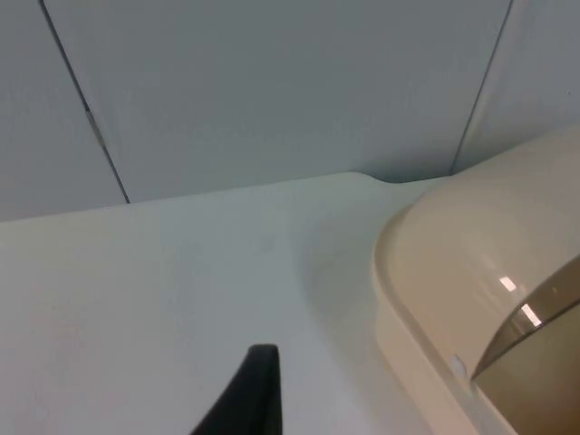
<question>Could you tell me how far apart the surface at <203, 380> and the surface at <217, 20> really are in millimetres?</question>
<answer>323</answer>
<question>Could you tell me how far apart the surface at <99, 95> and the surface at <1, 419> really are in millimetres?</question>
<answer>306</answer>
<question>Could you tell me how far apart the surface at <227, 406> and the surface at <468, 353> really are in millimetres?</question>
<answer>305</answer>
<question>In terms of depth, which comes first from the camera: the surface at <203, 380> or the surface at <468, 353>?</question>
<answer>surface at <468, 353></answer>
<question>How much more distant from the viewpoint is the surface at <217, 20> than the surface at <227, 406> in millimetres?</question>
<answer>375</answer>
<question>What is the depth value of the surface at <99, 95> in millimetres?</question>
<answer>507</answer>
<question>Give the depth of the surface at <189, 59> relative to the camera. In millimetres, please.</question>
<answer>493</answer>
